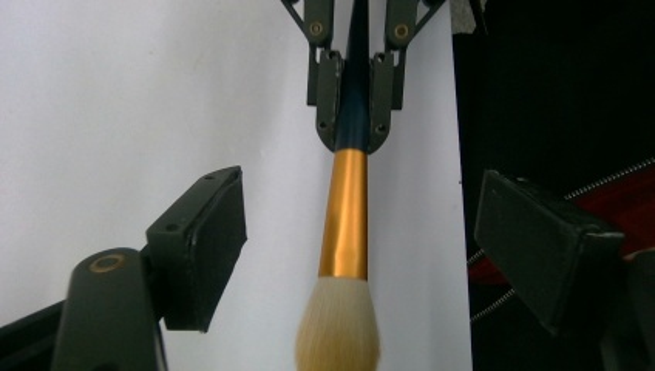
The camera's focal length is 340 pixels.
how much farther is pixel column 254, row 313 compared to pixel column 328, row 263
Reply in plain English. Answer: The depth of pixel column 254, row 313 exceeds that of pixel column 328, row 263 by 10.9cm.
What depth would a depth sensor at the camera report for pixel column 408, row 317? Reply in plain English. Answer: The range from the camera to pixel column 408, row 317 is 23.1cm.
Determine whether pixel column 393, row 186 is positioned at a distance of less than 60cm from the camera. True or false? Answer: True
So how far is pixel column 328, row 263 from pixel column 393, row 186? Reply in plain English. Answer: Pixel column 328, row 263 and pixel column 393, row 186 sit about 14.7cm from each other.
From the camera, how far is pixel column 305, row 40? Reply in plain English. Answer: The range from the camera to pixel column 305, row 40 is 25.8cm.
